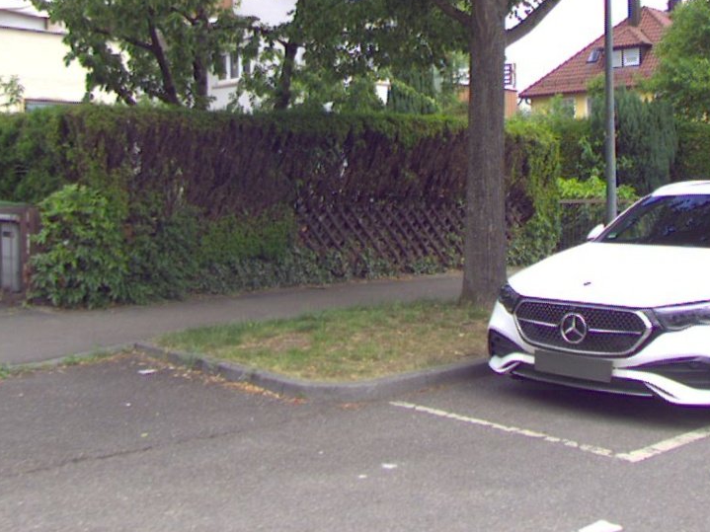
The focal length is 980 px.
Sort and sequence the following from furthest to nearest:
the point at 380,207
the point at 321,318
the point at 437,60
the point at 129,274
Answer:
1. the point at 380,207
2. the point at 437,60
3. the point at 129,274
4. the point at 321,318

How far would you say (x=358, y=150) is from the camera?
43.0ft

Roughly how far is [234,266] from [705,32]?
17.3m

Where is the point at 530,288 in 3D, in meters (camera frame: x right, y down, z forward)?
(1.19, 0.14, 6.80)

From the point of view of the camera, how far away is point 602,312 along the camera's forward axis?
6.32m

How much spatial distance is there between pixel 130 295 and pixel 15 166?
2492mm

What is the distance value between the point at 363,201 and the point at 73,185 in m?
4.41

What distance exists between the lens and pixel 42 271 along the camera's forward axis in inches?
396

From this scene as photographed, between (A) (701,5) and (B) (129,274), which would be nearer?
(B) (129,274)

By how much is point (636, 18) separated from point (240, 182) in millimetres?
48868

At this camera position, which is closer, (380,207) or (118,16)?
(118,16)

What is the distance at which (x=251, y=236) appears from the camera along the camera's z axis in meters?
11.8

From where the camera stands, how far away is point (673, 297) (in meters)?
6.17

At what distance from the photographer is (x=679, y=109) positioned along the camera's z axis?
23067 mm

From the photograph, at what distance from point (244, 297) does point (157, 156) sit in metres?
1.82

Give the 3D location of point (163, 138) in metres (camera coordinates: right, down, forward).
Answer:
(-2.18, -1.40, 10.98)

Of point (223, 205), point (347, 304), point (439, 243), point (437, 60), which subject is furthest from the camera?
point (439, 243)

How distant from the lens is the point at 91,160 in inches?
405

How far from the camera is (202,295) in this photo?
11202 millimetres

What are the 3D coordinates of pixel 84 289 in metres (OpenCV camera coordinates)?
(-2.86, 0.24, 10.27)

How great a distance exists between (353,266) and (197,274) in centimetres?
259

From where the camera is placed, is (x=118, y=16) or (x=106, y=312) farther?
(x=118, y=16)

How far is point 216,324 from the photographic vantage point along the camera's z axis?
8.74 m
